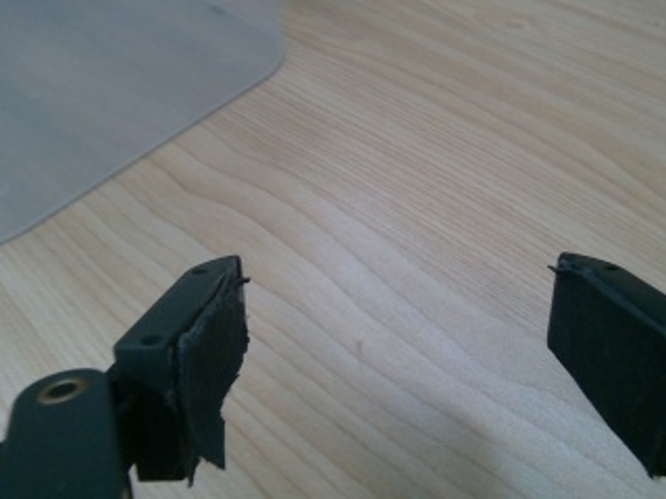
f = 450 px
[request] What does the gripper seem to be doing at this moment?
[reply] Hovering open, holding nothing
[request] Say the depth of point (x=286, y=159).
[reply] 192 mm
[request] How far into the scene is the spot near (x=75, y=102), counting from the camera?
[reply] 186 mm
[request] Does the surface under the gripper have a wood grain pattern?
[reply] Yes, it does
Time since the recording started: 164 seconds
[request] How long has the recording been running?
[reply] 164 seconds
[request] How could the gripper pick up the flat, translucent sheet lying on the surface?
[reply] Pinch it gently by its edge
